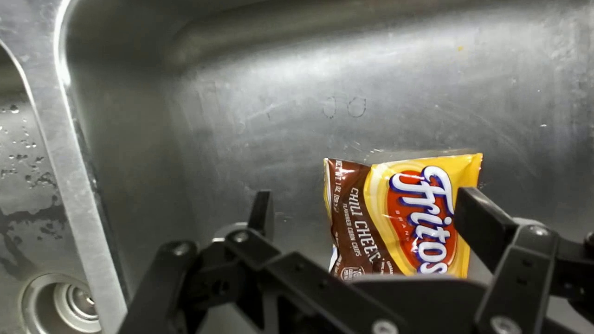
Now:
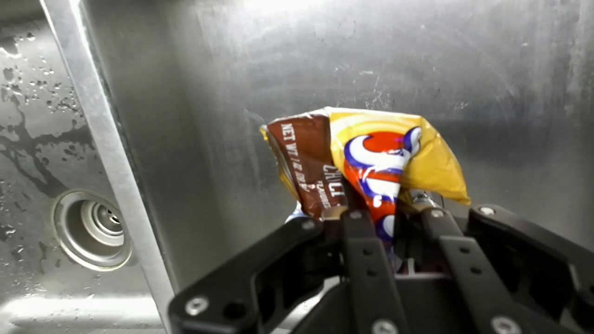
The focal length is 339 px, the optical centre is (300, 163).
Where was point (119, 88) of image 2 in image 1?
[109, 181]
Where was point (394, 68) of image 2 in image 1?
[407, 147]
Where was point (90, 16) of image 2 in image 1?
[81, 104]
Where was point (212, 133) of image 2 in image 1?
[209, 213]
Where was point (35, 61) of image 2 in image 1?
[16, 134]
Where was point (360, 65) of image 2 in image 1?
[371, 143]
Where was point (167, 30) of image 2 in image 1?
[165, 108]
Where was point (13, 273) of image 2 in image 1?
out of view
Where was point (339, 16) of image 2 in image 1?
[349, 94]
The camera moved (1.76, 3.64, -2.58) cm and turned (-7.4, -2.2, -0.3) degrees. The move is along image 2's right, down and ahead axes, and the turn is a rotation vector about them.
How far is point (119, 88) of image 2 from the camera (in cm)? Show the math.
Match in image 1: (109, 181)
Lens distortion: small
With the camera's turn undone = (109, 181) rotated by (7.4, 2.2, 0.3) degrees = (126, 136)
Disparity in y = 136 - 88 = 48 px
Pixels from centre = 136 - 163 = -27 px
Depth = (focal length · move down - pixels from centre · move ahead) / disparity = (339 · 3.64 - (-27) · (-2.58)) / 48 = (1233.96 - 69.66) / 48 = 1164.3 / 48 = 24.3 cm
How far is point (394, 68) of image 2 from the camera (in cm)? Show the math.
Match in image 1: (407, 147)
Lens distortion: small
With the camera's turn undone = (407, 147) rotated by (7.4, 2.2, 0.3) degrees = (423, 103)
Disparity in y = 103 - 68 = 35 px
Pixels from centre = 103 - 163 = -60 px
Depth = (focal length · move down - pixels from centre · move ahead) / disparity = (339 · 3.64 - (-60) · (-2.58)) / 35 = (1233.96 - 154.8) / 35 = 1079.16 / 35 = 30.8 cm
